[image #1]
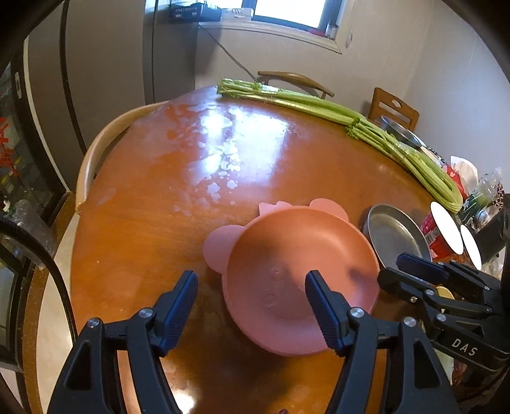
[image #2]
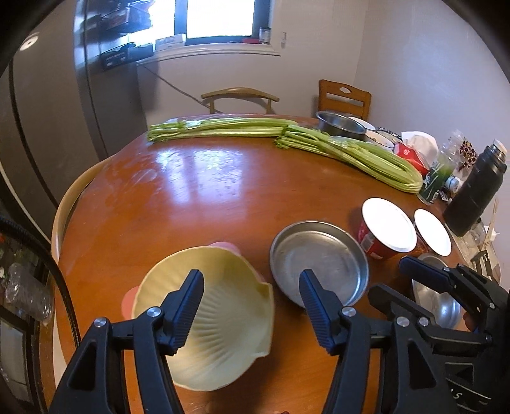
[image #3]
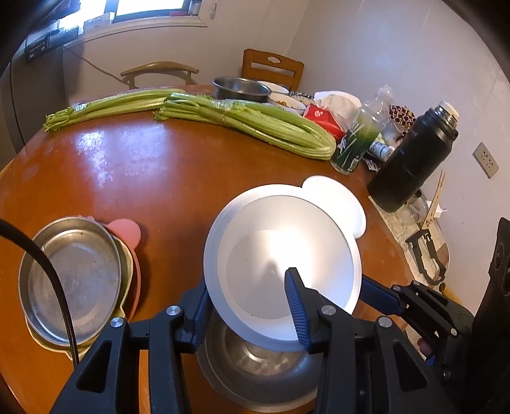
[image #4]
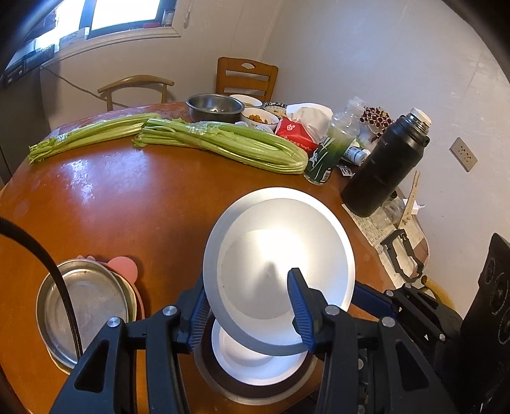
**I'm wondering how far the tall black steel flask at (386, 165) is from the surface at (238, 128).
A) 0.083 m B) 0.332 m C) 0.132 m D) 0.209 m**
B)

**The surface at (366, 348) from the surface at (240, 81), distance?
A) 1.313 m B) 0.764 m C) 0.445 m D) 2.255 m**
A)

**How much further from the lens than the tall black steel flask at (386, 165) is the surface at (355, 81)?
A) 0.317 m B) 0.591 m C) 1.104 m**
A)

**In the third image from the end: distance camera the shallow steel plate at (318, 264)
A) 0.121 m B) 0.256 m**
B)

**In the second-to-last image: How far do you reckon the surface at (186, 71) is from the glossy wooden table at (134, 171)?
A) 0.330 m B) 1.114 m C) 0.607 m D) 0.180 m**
B)

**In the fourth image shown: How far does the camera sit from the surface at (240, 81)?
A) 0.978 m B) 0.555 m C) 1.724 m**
A)

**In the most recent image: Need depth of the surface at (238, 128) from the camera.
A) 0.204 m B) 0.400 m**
B)

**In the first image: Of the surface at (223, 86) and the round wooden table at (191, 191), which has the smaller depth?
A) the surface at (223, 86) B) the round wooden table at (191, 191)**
B)

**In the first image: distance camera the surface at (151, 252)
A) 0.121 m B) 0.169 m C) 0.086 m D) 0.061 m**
B)

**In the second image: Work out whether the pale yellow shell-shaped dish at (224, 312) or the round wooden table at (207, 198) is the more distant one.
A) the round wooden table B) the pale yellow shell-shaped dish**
A)

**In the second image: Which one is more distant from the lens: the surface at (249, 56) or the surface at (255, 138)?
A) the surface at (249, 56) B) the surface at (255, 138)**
A)

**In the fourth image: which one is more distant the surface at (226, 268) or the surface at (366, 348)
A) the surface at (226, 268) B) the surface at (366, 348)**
A)

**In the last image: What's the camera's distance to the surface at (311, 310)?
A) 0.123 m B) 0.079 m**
B)

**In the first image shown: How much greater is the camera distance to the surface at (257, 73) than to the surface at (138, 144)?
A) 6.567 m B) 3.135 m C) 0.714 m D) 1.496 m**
C)

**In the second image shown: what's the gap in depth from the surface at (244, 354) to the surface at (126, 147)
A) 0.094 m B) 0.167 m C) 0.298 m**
C)

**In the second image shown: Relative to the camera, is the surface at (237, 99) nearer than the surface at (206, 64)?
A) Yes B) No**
B)

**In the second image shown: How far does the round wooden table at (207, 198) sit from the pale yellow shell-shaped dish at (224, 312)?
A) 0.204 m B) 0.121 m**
A)

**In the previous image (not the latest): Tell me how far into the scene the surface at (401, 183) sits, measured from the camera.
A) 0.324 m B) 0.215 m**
A)

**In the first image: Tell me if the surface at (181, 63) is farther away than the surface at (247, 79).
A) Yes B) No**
B)

